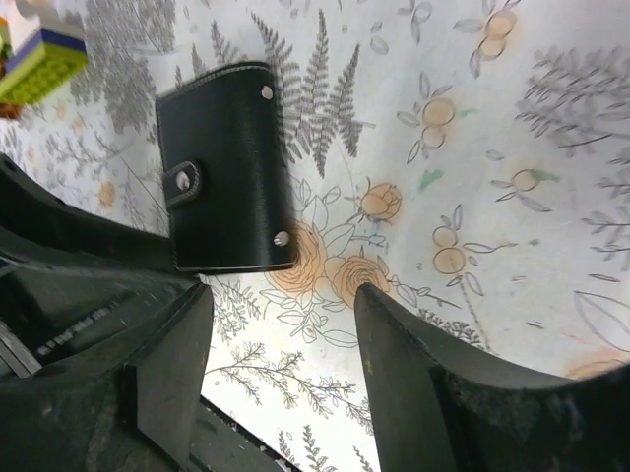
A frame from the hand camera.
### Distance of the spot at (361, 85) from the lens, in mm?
194

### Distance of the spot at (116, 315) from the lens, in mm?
195

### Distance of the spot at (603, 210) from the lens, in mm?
152

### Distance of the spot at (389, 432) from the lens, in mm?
106

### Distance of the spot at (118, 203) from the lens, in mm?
304

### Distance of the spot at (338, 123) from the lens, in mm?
202

